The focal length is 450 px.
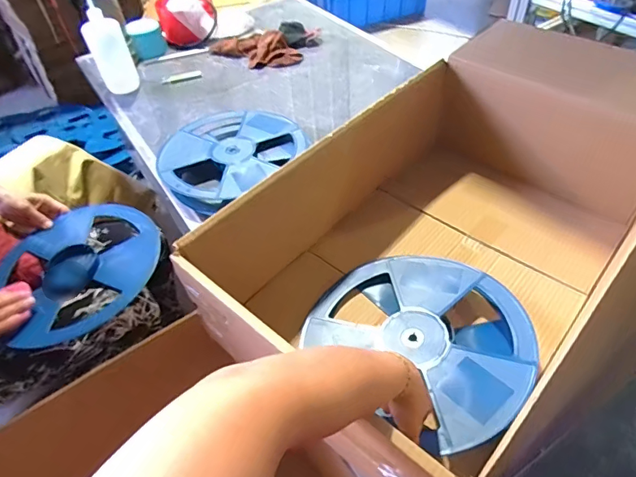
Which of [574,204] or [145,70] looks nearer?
[574,204]

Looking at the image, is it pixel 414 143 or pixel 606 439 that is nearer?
pixel 606 439

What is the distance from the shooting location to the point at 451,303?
0.674 metres

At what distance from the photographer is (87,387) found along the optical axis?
75.5 cm

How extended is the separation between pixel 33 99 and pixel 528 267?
2208mm

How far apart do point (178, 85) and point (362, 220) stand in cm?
75.4

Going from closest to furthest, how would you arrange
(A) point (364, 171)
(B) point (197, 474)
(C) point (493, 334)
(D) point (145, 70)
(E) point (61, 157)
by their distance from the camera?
(B) point (197, 474)
(C) point (493, 334)
(A) point (364, 171)
(E) point (61, 157)
(D) point (145, 70)

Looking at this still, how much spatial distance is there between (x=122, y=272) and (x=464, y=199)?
25.97 inches

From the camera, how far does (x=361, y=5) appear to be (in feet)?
7.889

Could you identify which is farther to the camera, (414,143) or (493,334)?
(414,143)

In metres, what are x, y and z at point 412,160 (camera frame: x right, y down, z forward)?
(0.193, -0.158, 0.911)

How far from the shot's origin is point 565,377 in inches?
17.21

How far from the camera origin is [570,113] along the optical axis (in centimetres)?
80.9

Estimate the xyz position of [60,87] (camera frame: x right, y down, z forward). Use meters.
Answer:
(-1.140, -0.670, 2.037)

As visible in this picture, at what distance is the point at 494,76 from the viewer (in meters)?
0.859

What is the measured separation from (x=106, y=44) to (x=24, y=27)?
113.2cm

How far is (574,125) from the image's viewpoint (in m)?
0.809

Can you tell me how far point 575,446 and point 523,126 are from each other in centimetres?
65.8

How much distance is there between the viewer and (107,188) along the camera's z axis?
54.23 inches

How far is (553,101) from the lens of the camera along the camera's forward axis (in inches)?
32.34

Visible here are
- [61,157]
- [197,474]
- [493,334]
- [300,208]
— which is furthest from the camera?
[61,157]

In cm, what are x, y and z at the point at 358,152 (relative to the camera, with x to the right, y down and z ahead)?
(7.2, -15.2, 80.0)

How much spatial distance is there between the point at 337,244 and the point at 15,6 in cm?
182.2
